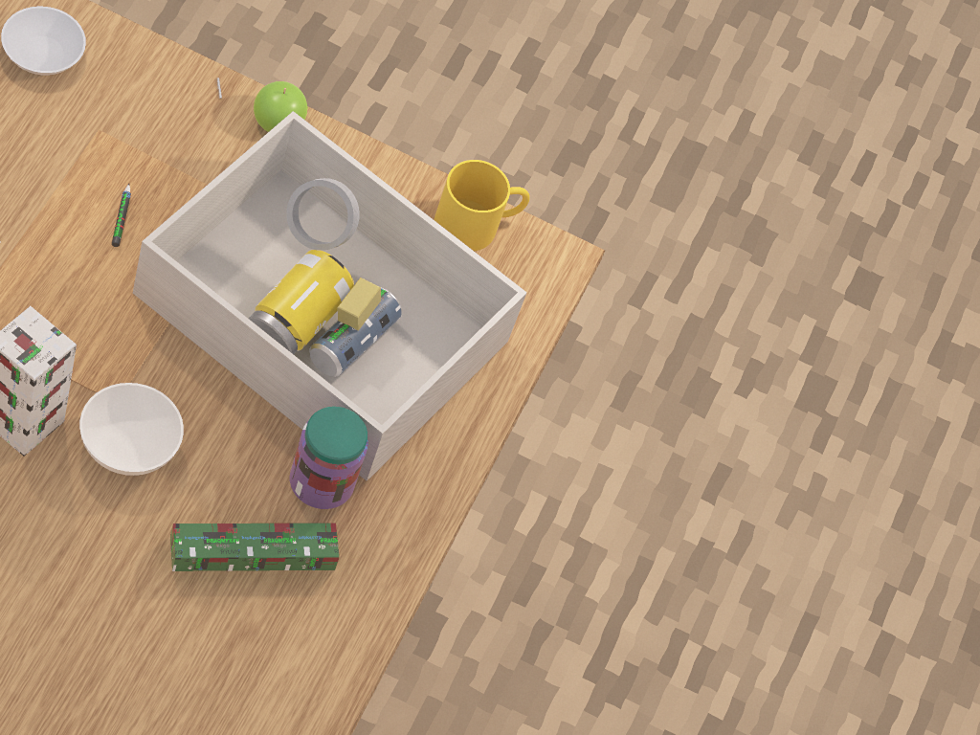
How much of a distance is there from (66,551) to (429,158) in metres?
1.71

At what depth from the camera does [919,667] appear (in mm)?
4790

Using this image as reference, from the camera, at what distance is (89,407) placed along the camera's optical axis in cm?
366.5

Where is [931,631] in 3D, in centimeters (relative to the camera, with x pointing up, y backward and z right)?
(-43.6, -483.2, 73.0)

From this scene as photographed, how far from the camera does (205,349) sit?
12.406ft

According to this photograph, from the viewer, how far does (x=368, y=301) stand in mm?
3769

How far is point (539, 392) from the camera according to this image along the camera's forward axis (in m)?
4.92

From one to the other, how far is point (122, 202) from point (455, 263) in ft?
1.48

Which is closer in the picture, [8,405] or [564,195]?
[8,405]

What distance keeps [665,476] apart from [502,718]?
0.55 meters

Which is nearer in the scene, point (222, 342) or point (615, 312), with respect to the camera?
point (222, 342)

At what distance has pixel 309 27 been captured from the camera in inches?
206.32

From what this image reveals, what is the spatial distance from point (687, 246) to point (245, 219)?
1.42 m

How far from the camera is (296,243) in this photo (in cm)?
390.0

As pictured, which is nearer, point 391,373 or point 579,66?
point 391,373

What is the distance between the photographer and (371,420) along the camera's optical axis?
3638 millimetres

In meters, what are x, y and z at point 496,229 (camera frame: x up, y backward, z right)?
(0.187, -3.947, 0.008)
